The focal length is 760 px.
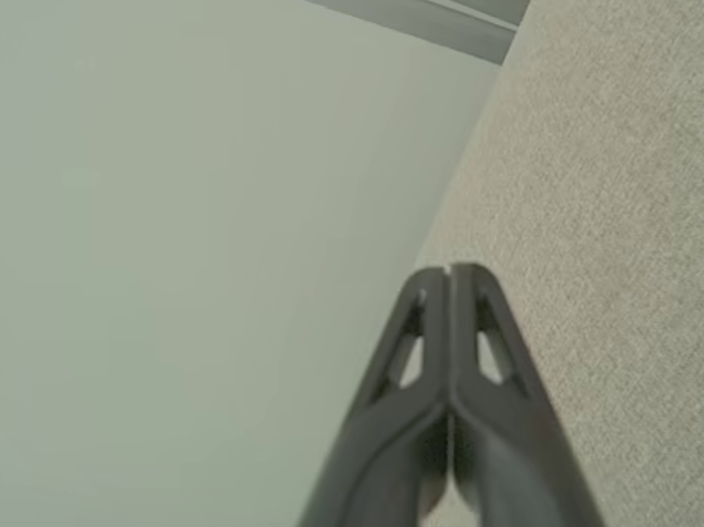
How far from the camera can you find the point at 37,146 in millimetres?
799

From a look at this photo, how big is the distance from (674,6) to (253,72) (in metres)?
0.560

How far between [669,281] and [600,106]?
0.095 meters

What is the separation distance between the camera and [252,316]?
0.944m

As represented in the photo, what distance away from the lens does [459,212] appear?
1.476ft

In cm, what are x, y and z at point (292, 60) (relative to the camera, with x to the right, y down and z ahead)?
(-5.8, -20.5, 76.4)

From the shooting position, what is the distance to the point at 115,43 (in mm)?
745

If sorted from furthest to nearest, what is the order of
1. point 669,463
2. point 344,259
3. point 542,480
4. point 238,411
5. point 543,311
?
point 238,411 → point 344,259 → point 543,311 → point 669,463 → point 542,480

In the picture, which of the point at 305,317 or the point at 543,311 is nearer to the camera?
the point at 543,311

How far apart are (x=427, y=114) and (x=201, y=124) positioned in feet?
0.772

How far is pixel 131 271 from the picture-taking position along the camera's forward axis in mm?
894

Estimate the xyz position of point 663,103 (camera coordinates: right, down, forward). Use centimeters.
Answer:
(11.0, -5.6, 25.6)

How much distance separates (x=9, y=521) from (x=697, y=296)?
110.8 cm

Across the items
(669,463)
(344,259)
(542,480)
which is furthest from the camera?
(344,259)

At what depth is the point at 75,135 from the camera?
0.794 m

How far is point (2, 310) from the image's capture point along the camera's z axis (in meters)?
0.908

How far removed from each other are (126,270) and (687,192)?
0.751 metres

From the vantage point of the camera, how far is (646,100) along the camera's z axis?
26.7 cm

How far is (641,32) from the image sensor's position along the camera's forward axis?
0.280 m

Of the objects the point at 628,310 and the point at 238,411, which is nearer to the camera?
the point at 628,310

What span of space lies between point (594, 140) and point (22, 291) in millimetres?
763

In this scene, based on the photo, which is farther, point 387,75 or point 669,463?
point 387,75

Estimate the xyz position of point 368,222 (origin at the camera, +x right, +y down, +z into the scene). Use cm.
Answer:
(2.2, -4.7, 87.7)
